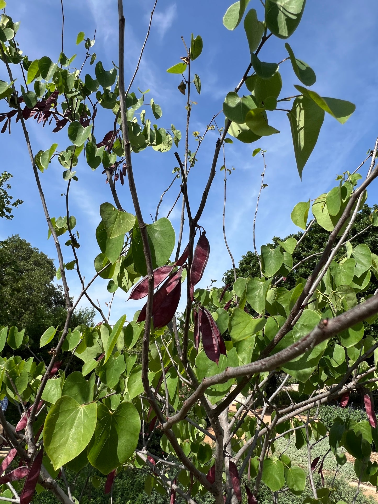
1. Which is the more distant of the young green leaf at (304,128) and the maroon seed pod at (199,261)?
the maroon seed pod
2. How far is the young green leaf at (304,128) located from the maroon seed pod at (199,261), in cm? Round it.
18 centimeters
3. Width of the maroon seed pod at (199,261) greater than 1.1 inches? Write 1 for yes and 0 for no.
0
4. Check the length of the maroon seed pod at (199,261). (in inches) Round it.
3 inches
